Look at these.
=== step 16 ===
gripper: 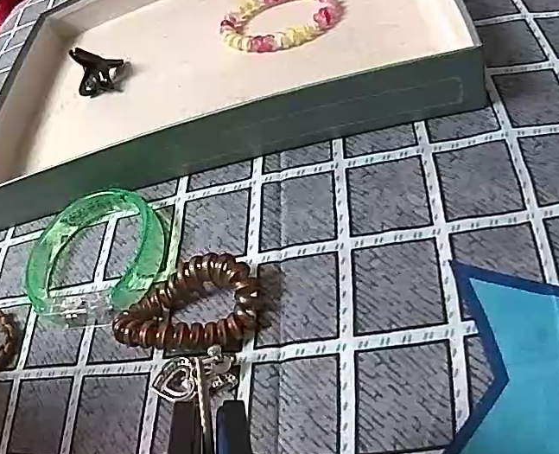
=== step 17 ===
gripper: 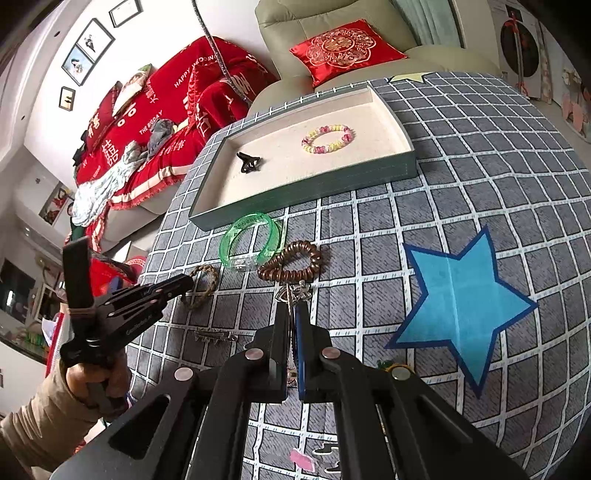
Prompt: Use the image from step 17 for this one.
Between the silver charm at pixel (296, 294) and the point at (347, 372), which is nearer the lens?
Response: The point at (347, 372), it seems.

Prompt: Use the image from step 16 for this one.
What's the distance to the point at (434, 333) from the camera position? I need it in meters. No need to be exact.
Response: It's 0.18 m away.

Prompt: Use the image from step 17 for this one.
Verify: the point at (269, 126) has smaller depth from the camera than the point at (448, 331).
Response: No

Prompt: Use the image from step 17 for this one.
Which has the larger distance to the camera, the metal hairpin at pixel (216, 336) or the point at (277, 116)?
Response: The point at (277, 116) lies farther out.

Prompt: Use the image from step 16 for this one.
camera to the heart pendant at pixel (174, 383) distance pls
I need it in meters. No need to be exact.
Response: Estimated at 0.20 m.

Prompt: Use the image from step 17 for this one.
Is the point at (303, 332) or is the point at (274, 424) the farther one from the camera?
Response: The point at (274, 424) lies farther out.

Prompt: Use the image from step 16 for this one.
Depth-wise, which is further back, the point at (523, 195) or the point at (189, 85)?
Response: That would be the point at (189, 85).

